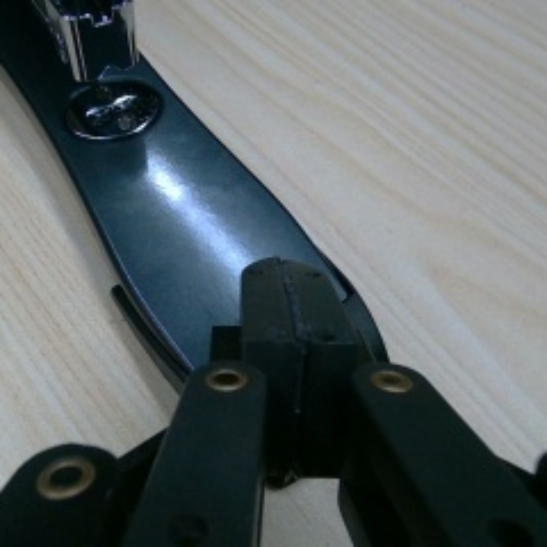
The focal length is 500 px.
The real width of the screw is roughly 3 centimetres.
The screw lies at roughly 15 centimetres from the camera.
